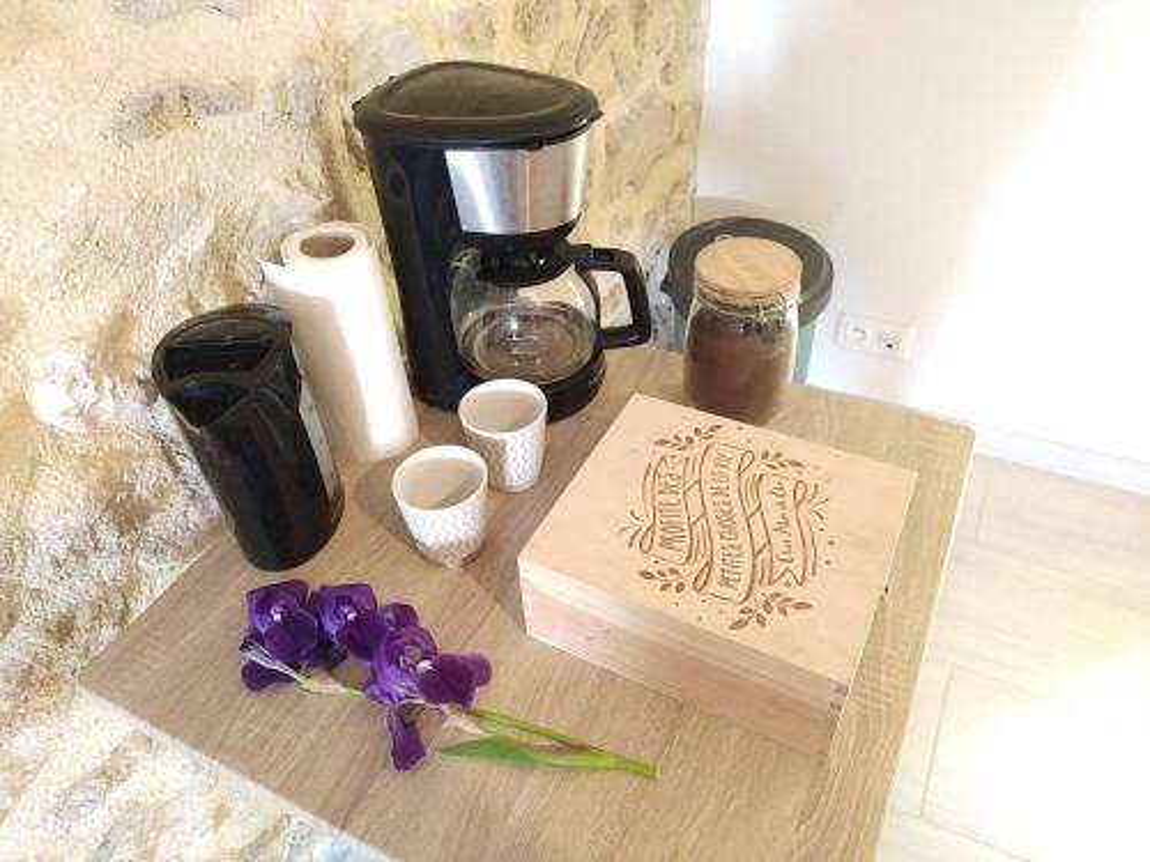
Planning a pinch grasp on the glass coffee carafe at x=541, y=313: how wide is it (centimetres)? 13.9 centimetres.
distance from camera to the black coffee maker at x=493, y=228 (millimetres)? 852 millimetres.
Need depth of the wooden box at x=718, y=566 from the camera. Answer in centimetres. 75.4 centimetres.
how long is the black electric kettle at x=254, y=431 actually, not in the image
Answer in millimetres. 195 millimetres.
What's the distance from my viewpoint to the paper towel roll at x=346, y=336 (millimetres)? 850 millimetres.
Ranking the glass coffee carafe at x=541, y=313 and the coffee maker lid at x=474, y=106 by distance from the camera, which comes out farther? The glass coffee carafe.
